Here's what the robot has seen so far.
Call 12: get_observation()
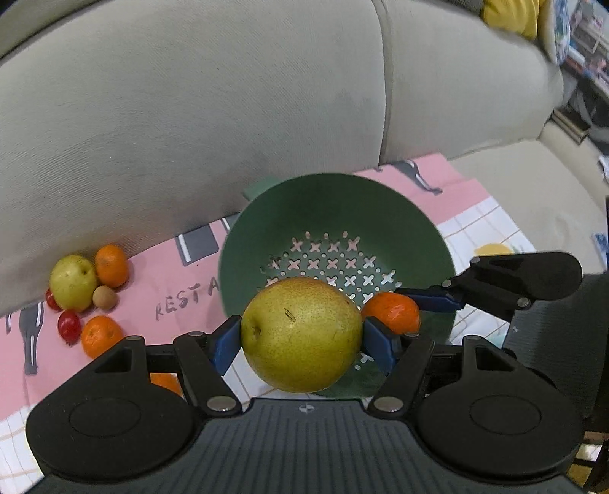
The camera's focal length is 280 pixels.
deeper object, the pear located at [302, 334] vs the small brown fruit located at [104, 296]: small brown fruit
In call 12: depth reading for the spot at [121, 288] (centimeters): 26.4
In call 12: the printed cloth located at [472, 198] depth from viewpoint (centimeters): 35.4
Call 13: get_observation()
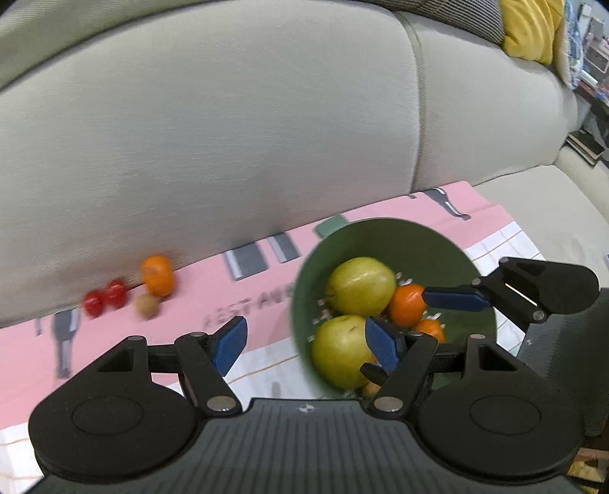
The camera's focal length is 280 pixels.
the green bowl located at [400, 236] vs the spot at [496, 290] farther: green bowl located at [400, 236]
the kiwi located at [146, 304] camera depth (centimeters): 26.0
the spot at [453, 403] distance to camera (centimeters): 5.6
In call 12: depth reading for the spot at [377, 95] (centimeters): 34.2
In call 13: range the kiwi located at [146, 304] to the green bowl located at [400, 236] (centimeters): 26.8
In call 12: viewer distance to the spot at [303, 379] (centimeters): 11.6
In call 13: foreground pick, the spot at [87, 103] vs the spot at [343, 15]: spot at [87, 103]
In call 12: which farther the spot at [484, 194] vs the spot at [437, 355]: spot at [484, 194]
